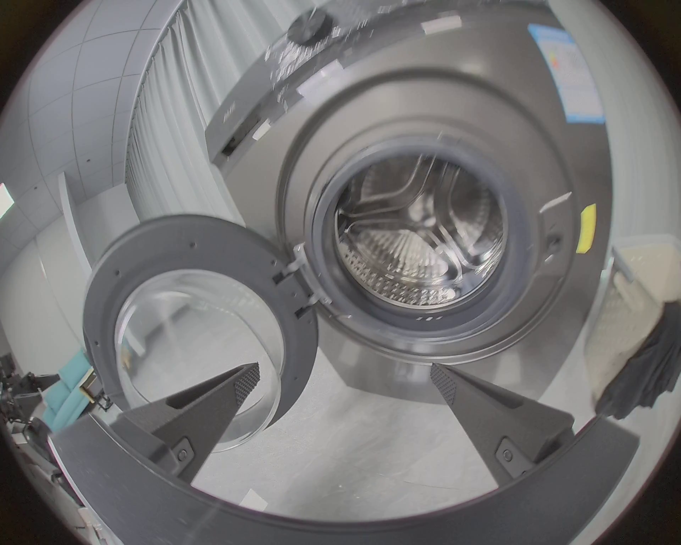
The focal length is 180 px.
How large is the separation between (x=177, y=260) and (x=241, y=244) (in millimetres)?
101

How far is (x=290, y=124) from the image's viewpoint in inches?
8.03

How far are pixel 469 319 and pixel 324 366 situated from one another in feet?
2.107

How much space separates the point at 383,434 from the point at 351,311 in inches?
15.70

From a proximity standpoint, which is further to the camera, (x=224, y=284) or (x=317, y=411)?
(x=317, y=411)

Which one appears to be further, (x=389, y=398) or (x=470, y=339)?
(x=389, y=398)

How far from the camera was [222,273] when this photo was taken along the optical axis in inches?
9.99

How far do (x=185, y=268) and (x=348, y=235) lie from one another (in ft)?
1.559

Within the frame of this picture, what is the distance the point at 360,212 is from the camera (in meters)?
0.553

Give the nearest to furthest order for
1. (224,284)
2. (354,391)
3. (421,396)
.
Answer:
(224,284)
(421,396)
(354,391)

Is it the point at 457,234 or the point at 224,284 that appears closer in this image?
the point at 224,284

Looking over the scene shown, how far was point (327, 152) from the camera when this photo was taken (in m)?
0.217

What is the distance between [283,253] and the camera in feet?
1.109

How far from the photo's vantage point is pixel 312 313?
1.147ft

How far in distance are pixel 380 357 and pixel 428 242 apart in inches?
13.42

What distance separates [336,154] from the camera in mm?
215

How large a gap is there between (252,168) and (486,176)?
0.338 meters

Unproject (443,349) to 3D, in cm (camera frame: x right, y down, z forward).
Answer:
(19.3, 14.5, 30.5)

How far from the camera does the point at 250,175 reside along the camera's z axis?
28.2cm

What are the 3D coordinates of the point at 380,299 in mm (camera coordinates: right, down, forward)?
(86, 58, 394)

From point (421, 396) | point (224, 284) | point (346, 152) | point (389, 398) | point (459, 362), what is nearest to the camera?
point (346, 152)

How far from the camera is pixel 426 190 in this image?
0.426 meters

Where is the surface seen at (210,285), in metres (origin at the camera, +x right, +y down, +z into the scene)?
(-0.193, 0.018, 0.238)
